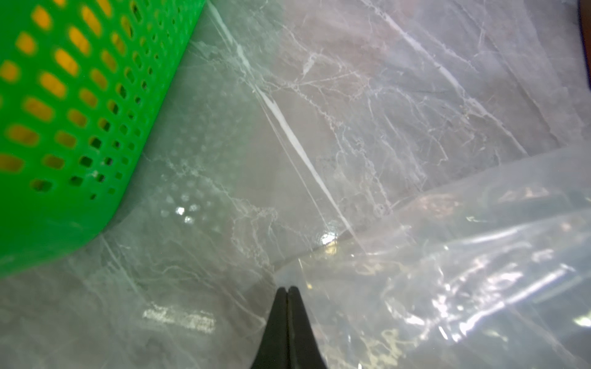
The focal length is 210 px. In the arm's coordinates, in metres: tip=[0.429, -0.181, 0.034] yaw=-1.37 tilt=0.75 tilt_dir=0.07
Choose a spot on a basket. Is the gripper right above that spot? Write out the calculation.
Basket: pixel (64, 208)
Where the gripper would land: (285, 289)
Offset right in the image ≈ -0.089 m
Offset up in the image ≈ 0.035 m
Image right, in the arm's axes = (cos(yaw), sin(yaw)) = (cos(-1.37), sin(-1.37)) = (0.199, -0.980)
Image up, in the arm's axes = (-sin(yaw), cos(yaw)) = (0.980, 0.199)
Move = offset right × image right + offset up × image up = -0.089 × (0.199, -0.980) + 0.035 × (0.980, 0.199) = (0.017, 0.094) m
New position = tip + move = (0.429, -0.181) + (0.017, 0.094) = (0.446, -0.087) m
Distance to move = √(0.017² + 0.094²) = 0.096 m
Lined up (within 0.02 m)? 0.096 ≥ 0.02, so no
